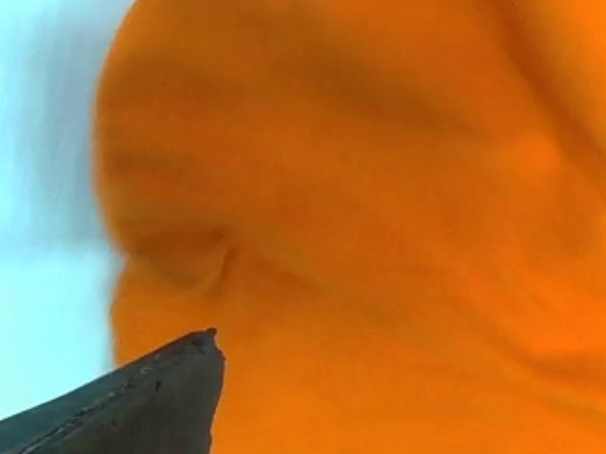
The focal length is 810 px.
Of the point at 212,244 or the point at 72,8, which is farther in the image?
the point at 212,244

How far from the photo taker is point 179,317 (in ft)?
0.603

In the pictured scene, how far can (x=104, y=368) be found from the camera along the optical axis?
190mm

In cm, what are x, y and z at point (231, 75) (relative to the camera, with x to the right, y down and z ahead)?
(-1.2, -2.9, 16.0)

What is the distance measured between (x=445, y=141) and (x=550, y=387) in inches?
3.31

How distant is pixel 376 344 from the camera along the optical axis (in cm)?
19.7

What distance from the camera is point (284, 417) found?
0.203m

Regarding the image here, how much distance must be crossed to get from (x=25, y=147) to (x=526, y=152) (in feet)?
0.328

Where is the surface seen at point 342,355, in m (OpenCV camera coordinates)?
(0.010, 0.031, 0.197)

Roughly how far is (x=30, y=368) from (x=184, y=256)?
0.131ft

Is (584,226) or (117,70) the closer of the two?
(117,70)

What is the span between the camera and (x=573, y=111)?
6.86 inches

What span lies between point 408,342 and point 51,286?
7.9 centimetres

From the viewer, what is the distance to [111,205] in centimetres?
17.1

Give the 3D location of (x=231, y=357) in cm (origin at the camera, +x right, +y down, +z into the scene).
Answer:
(-1.5, 2.9, 19.1)

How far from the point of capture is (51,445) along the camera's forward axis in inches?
3.99

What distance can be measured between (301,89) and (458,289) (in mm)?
64

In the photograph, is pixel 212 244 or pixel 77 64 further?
pixel 212 244

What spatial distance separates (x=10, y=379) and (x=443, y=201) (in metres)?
0.098

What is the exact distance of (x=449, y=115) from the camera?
170mm

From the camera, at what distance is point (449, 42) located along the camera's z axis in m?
0.162
